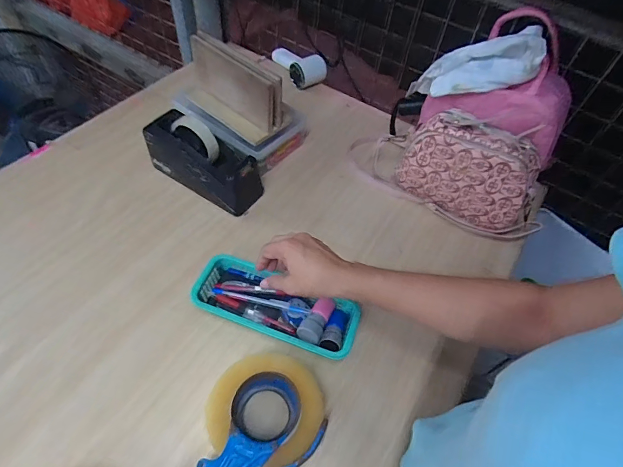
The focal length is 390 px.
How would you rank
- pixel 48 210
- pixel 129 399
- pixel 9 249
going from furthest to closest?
pixel 48 210
pixel 9 249
pixel 129 399

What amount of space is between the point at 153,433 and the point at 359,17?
852 millimetres

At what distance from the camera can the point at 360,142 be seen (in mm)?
809

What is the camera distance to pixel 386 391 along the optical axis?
0.523 metres

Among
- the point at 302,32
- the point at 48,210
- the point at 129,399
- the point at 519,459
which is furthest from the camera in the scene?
the point at 302,32

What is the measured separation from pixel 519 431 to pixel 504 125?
57.5 centimetres

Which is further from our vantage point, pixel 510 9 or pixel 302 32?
pixel 302 32

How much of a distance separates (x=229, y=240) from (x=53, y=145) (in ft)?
1.357

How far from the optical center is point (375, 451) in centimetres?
47.4

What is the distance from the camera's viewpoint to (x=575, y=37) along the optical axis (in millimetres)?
644

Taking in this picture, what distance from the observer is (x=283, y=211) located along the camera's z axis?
0.711 metres

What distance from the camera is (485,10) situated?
2.275ft

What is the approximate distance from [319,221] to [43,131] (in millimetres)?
721

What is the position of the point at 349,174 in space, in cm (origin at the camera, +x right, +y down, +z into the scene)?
(7.4, -11.6, 77.0)

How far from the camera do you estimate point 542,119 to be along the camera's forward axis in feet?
2.036

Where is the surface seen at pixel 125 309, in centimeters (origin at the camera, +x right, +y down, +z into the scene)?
(-26.8, 11.0, 56.0)

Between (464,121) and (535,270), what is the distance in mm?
497

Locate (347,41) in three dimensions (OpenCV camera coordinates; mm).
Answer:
(82, -439, 890)

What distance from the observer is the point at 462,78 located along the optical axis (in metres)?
0.678

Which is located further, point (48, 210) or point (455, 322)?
point (48, 210)

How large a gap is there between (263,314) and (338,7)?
2.267ft

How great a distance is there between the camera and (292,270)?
0.454 m

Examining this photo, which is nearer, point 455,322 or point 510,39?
point 455,322
